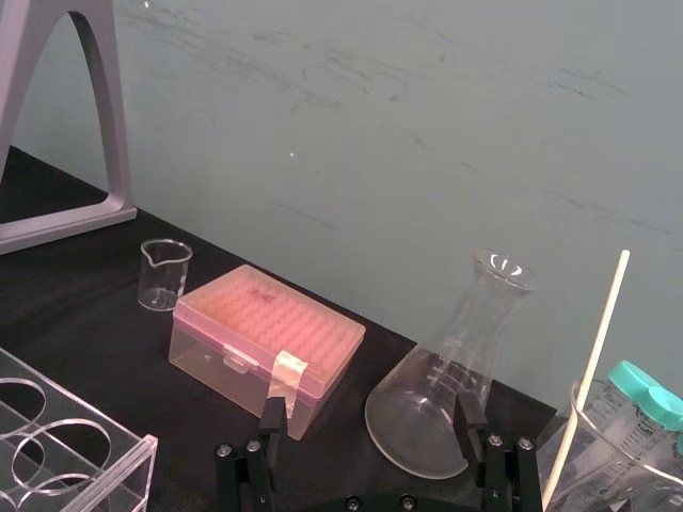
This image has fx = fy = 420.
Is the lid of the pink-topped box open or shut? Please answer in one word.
Shut
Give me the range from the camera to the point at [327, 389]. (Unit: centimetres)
about 26.6 cm
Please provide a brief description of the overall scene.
The photo shows laboratory items on a black surface against a scuffed, pale grey-green wall. A small beaker, a box with a pink lid, a conical flask and a clear rack with round holes are visible, along with a glass container holding teal-capped tubes and a pale stick. A light grey frame stands at the upper left, and black gripper fingers appear at the bottom edge.
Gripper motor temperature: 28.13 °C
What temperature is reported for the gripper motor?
28.13 °C
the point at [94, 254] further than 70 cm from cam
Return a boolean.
false
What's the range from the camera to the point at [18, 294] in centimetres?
about 31.2 cm
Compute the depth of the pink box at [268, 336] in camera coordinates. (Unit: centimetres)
about 28.4 cm
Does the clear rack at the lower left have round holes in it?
Yes, it does.
